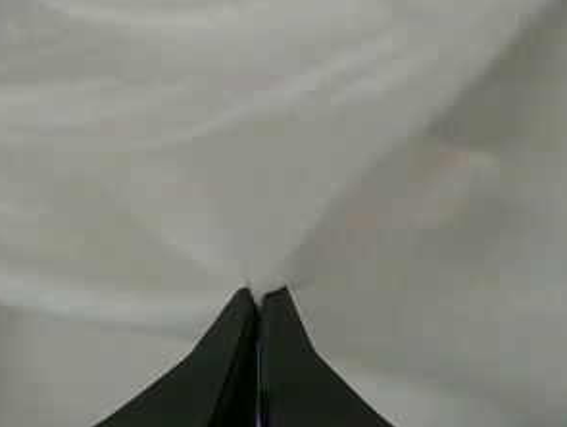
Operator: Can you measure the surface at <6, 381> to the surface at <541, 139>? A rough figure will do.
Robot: Around 39 cm
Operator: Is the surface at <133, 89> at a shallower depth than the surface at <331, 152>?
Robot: No
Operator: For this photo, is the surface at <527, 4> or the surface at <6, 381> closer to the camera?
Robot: The surface at <527, 4>
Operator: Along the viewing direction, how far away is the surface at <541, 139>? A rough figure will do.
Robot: Around 25 cm
